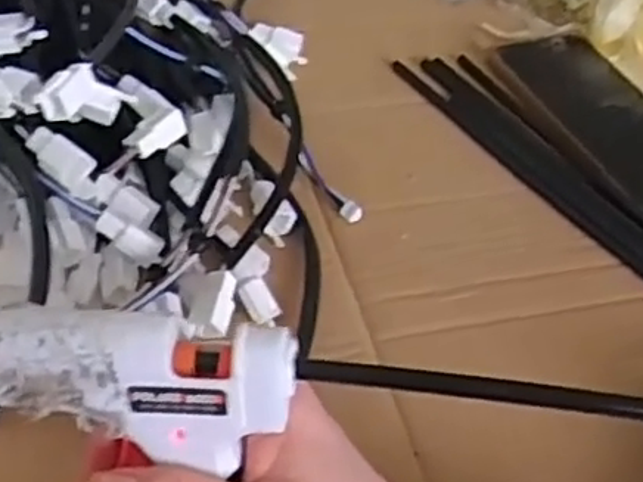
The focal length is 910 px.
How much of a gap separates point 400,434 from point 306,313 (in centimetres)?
7.1

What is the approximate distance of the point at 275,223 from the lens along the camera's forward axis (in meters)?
0.470

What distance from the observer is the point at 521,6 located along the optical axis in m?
0.646

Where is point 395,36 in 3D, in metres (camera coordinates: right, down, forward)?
(0.048, -0.134, 0.606)

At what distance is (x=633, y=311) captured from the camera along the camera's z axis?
0.471 meters

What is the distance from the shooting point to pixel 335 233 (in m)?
0.485

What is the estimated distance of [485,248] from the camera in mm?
490

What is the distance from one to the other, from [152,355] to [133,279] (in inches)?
5.74

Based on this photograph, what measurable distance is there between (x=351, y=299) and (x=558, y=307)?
10.7cm

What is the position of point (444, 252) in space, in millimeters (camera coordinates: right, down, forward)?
(64, 6, 483)

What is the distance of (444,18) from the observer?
2.078 feet

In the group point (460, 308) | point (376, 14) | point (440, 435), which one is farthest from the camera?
point (376, 14)

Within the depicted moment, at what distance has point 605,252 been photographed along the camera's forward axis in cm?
49.0

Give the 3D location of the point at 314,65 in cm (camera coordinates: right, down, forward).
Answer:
(-0.4, -11.1, 58.2)

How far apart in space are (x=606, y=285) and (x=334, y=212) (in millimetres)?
145

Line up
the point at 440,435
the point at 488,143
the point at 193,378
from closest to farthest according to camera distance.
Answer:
the point at 193,378, the point at 440,435, the point at 488,143

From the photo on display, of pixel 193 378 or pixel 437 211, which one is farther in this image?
pixel 437 211

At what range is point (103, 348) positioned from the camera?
0.850 ft

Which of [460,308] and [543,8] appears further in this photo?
[543,8]

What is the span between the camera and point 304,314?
1.410 feet

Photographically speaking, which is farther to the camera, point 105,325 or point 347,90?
point 347,90

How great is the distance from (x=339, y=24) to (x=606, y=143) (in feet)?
0.647

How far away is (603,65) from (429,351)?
28.4 cm
